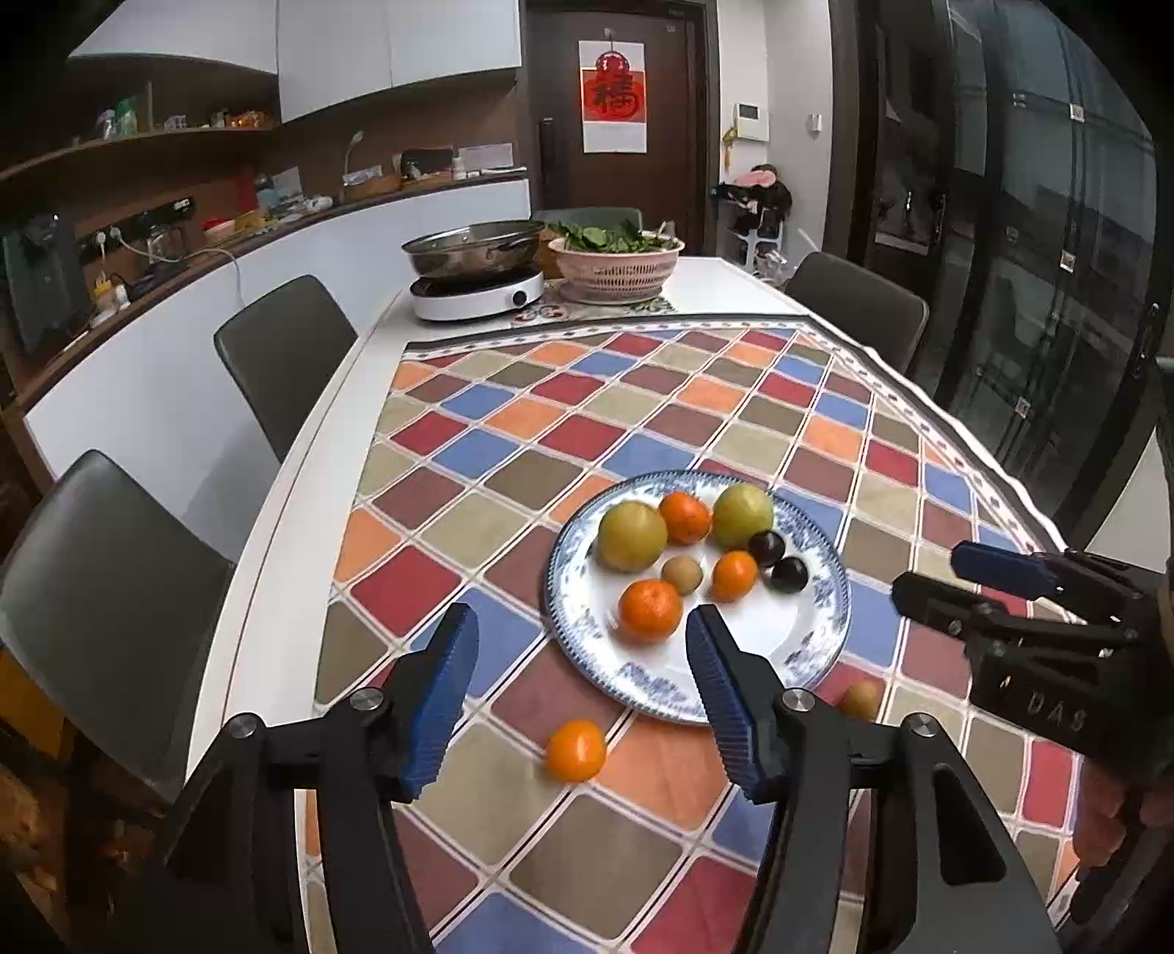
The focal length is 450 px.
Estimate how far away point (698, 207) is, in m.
1.967
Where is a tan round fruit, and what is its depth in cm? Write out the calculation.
Pixel: (633, 534)
Opposite edges: (623, 571), (641, 502)
Size in pixels = √((641 − 623)² + (571 − 502)²) = 71 px
Real size ≈ 4.9 cm
Distance from the camera = focal length × real size / size in pixels = 450 × 4.9 / 71 = 31.1 cm
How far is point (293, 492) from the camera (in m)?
0.407
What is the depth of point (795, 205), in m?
1.636
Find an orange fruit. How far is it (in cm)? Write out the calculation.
Pixel: (650, 604)
Opposite edges: (650, 580), (650, 642)
Size in pixels = 642 − 580 = 62 px
Real size ≈ 3.8 cm
Distance from the camera = focal length × real size / size in pixels = 450 × 3.8 / 62 = 27.6 cm
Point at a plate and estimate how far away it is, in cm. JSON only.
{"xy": [800, 630], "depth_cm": 26.9}
